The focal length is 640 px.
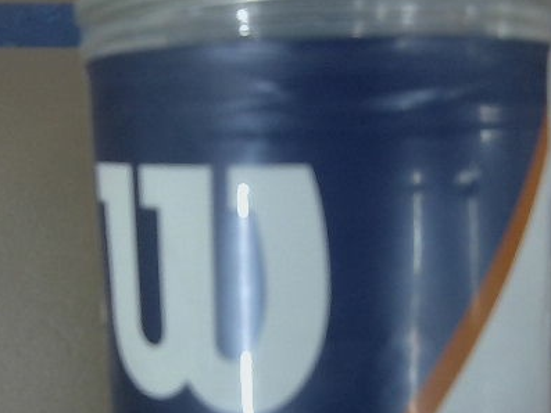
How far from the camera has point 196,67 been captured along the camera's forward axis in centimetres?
7.3

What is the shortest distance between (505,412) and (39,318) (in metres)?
0.108

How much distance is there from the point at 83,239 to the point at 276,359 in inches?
3.48

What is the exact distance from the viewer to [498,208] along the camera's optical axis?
0.080m

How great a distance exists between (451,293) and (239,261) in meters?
0.026

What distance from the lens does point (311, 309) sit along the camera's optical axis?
7.4 cm

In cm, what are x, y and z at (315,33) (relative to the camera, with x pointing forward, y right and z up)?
(7.3, 0.5, 2.0)

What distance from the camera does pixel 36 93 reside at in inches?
5.76

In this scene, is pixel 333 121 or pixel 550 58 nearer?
pixel 333 121

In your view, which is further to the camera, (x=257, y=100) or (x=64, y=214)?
(x=64, y=214)

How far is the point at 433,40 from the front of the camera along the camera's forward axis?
0.074 metres

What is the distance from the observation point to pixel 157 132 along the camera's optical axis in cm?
7.7

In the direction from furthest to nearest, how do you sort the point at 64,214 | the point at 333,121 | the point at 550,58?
the point at 64,214 > the point at 550,58 > the point at 333,121

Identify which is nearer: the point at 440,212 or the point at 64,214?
the point at 440,212

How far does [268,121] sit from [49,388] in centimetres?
11.0

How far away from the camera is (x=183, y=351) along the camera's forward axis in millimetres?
79

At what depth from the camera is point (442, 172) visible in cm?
7.6

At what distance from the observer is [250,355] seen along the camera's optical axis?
0.075 meters

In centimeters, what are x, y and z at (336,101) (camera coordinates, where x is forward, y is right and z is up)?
(7.1, 0.7, 1.2)

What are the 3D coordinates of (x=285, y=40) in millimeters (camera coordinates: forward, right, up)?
(72, 1, 18)

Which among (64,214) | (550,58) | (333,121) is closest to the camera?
(333,121)

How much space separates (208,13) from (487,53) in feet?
0.110
